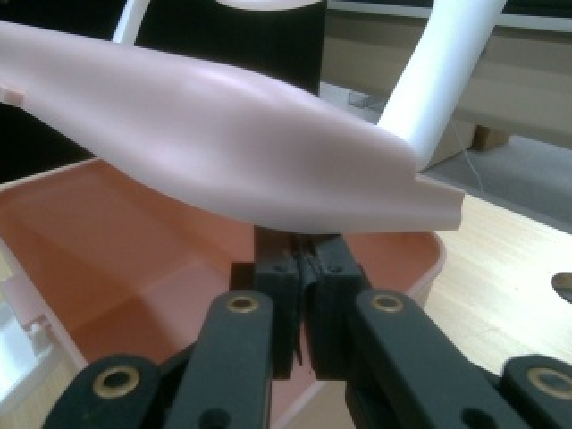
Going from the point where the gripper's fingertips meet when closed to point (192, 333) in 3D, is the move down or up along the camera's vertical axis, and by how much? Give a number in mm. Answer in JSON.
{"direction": "down", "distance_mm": 83}

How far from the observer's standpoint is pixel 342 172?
3.40 inches

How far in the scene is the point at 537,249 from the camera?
0.398 meters

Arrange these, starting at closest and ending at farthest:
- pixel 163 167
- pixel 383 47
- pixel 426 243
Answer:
pixel 163 167
pixel 426 243
pixel 383 47

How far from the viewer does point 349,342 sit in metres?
0.077

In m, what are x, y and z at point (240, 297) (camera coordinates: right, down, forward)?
(-0.009, 0.015, 0.072)

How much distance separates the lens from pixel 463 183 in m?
1.769

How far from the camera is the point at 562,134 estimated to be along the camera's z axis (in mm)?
1335

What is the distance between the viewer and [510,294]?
0.341 m

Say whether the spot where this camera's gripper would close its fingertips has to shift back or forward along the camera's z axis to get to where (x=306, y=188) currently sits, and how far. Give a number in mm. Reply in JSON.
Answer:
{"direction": "back", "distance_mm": 31}

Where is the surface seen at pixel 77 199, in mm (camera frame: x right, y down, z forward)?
(-144, -10, 257)

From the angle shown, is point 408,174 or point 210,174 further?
point 408,174

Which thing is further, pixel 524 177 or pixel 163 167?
pixel 524 177

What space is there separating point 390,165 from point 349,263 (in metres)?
0.029

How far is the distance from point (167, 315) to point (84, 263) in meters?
0.074

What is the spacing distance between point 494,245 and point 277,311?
0.381m

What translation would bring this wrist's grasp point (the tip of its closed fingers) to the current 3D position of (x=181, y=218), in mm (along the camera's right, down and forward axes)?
(-88, -3, 210)

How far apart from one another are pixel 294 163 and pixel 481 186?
1.878 meters

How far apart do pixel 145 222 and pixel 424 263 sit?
20.5 cm

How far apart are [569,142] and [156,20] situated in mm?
1331

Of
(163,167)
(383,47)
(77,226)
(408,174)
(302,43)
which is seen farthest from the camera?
(383,47)

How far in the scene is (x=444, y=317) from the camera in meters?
0.316

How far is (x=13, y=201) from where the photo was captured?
9.00 inches

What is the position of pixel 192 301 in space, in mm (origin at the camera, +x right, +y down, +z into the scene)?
(-77, 71, 314)

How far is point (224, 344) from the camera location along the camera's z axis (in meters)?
0.060

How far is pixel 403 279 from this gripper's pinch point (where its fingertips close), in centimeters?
13.3

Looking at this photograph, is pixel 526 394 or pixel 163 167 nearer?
pixel 526 394
